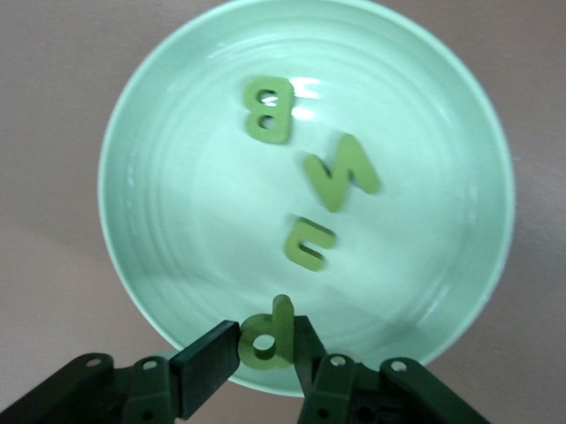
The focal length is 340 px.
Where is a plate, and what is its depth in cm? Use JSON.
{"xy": [303, 150], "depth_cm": 17.9}
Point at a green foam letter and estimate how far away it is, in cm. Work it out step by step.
Location: (352, 163)
Edges: (314, 188), (367, 159)
Size in pixels = sqrt((367 - 314)^2 + (188 - 159)^2) = 60 px
Actual size: about 3.0 cm
Depth = focal length * actual size / size in pixels = 340 * 3.0 / 60 = 17.0 cm
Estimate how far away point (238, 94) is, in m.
0.18
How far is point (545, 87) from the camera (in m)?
0.16
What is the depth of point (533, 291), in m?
0.18
